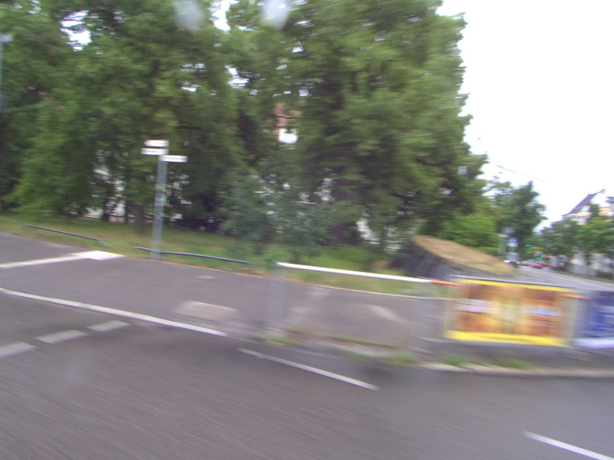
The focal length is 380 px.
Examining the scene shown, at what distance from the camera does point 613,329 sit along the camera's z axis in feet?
20.4

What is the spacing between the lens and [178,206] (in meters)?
28.3

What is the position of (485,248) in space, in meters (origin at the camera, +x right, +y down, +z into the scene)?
(10.74, 1.09, 23.29)

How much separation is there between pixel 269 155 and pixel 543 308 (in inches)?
626

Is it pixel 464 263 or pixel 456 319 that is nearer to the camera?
pixel 456 319

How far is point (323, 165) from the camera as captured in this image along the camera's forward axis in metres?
15.0

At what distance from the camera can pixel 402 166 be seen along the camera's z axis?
11.4m

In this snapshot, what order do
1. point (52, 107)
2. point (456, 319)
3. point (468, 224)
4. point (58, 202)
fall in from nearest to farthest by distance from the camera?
point (456, 319)
point (52, 107)
point (58, 202)
point (468, 224)

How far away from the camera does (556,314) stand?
571 cm

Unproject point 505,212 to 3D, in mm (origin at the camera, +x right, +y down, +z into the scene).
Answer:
(20649, -1712, 40457)

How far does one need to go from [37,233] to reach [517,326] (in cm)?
1338

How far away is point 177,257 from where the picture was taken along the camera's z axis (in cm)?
1006

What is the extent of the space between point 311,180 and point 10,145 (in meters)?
16.7

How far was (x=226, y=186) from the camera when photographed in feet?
49.1

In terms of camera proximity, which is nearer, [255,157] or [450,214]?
[450,214]

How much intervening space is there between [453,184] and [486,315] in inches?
567

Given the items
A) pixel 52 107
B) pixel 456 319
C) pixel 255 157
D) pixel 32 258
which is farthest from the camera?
pixel 255 157

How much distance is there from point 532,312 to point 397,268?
274 inches

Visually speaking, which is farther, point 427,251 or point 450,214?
point 450,214

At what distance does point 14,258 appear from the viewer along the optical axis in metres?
8.07

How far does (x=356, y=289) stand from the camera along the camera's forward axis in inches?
359

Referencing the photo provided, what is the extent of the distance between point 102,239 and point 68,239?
1.22 m

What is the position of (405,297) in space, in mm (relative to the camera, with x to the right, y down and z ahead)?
(2310, 1528, 8997)
